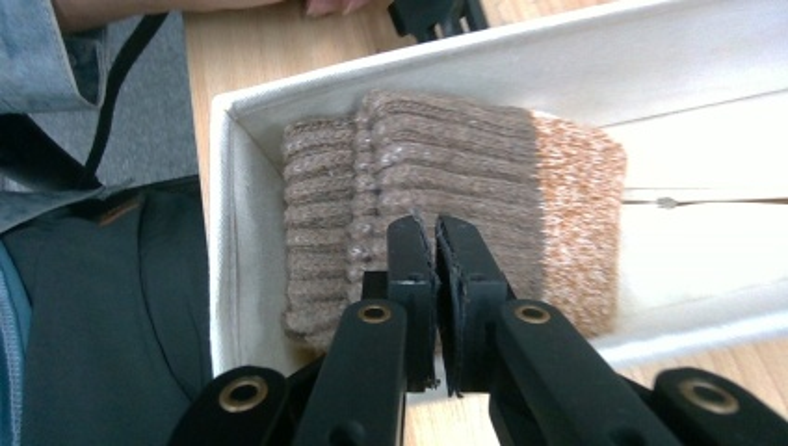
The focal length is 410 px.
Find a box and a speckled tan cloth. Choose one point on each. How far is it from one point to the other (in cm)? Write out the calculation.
Box: pixel (658, 69), depth ≈ 17.1 cm
Speckled tan cloth: pixel (430, 155), depth ≈ 13.6 cm
Gap in the image plane ≈ 10.9 cm
Depth gap = 17.1 - 13.6 = 3.5 cm
Straight-line distance = sqrt(gap in the image plane^2 + depth gap^2) = sqrt(10.9^2 + 3.5^2) = 11.4 cm
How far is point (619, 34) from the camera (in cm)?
14.3
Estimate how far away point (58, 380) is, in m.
0.240
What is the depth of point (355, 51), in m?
0.244
